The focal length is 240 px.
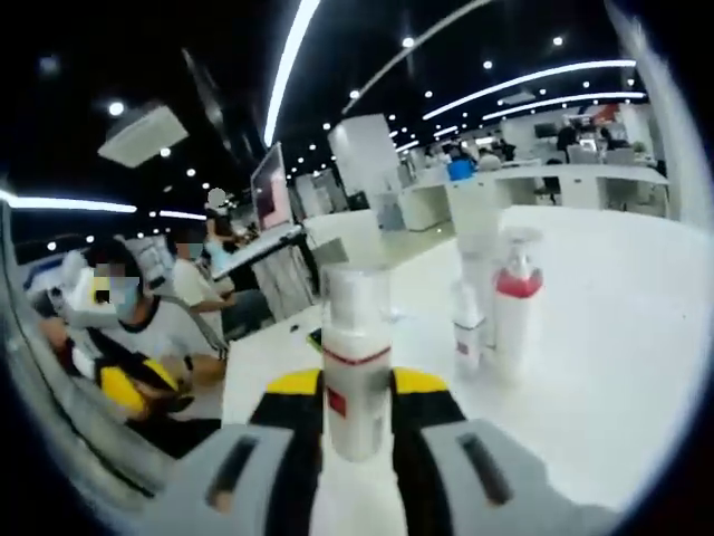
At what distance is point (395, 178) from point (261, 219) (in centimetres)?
361.7

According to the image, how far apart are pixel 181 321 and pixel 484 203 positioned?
2.724 metres

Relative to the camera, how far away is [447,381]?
0.781ft

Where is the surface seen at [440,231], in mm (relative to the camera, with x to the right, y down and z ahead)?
(1220, -516, 3291)

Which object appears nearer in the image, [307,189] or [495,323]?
[495,323]

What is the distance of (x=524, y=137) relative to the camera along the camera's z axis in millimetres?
3945

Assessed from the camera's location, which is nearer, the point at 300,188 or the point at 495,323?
the point at 495,323

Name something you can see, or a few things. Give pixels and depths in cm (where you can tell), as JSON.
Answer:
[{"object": "red-collared bottle", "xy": [517, 312], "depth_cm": 15.7}, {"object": "small bottle", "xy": [469, 326], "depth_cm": 19.6}, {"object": "seated person", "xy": [145, 324]}]

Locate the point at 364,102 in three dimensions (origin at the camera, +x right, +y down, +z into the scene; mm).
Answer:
(126, -3165, 3697)

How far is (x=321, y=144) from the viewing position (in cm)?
492.4

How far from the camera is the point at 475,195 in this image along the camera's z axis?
7.574 feet

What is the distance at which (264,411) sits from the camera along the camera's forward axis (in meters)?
0.068

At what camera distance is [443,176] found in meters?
2.828

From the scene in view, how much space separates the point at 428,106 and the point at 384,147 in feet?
5.684

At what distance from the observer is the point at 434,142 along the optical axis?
16.207ft

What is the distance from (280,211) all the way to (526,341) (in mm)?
631

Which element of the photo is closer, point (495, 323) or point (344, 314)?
point (344, 314)

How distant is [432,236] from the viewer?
10.558ft
